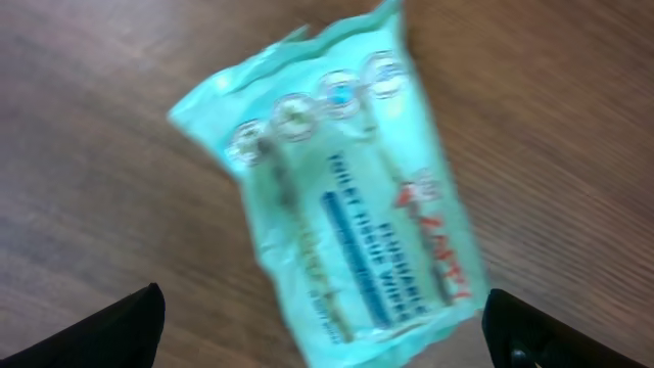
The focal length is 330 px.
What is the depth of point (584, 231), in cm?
14.3
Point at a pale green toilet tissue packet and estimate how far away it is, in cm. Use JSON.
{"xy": [310, 119], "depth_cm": 10.1}
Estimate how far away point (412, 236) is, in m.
0.109
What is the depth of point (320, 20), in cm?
12.5
